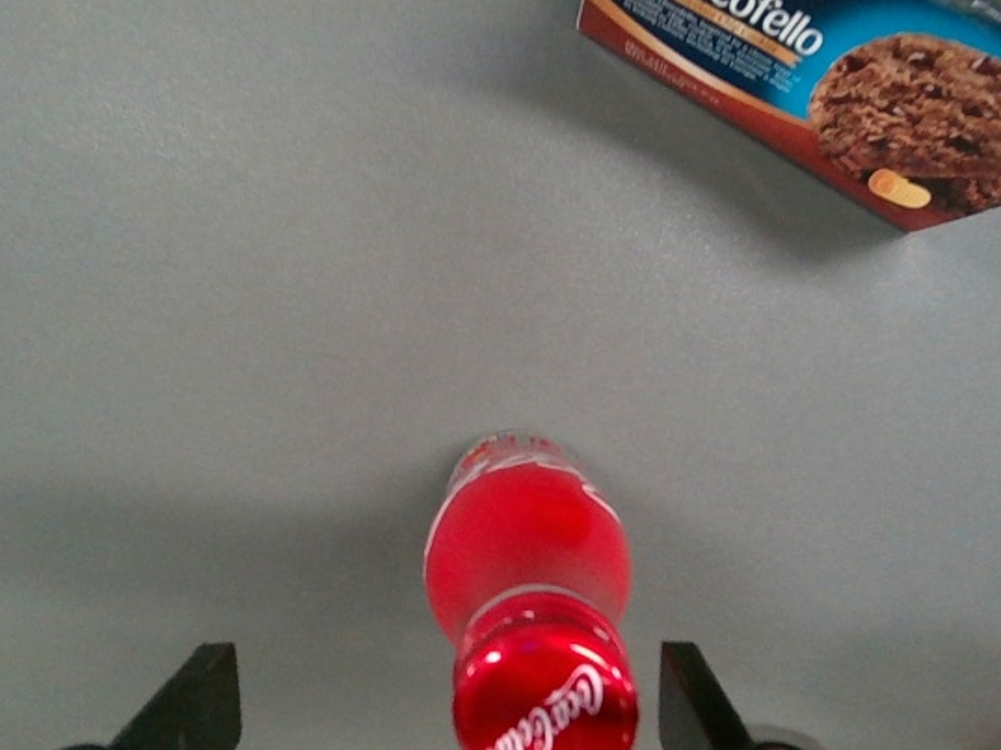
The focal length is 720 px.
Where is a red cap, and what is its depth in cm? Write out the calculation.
Position in the image: (546, 711)
Edges: (454, 696), (635, 696)
Size in pixels = 635 − 454 = 181 px
Physical size ≈ 2.7 cm
Distance = focal length × physical size ÷ size in pixels = 720 × 2.7 ÷ 181 = 10.7 cm
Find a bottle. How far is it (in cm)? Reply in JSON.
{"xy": [525, 553], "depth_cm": 14.8}
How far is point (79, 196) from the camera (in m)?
0.283
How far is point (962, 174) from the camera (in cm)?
22.9
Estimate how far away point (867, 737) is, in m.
0.297
